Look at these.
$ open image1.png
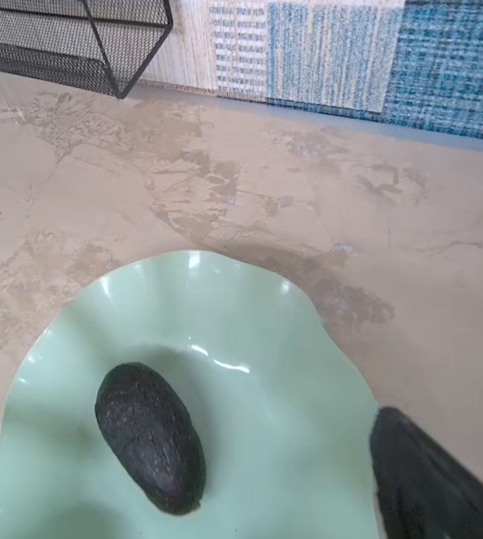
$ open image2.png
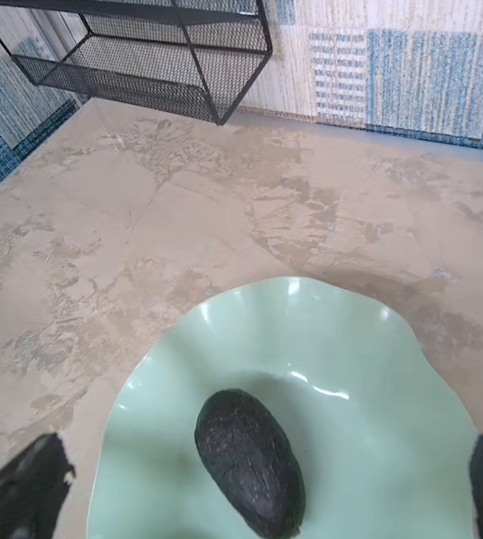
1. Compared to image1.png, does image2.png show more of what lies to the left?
yes
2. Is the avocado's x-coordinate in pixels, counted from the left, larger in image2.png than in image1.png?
yes
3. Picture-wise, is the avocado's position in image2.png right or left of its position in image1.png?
right
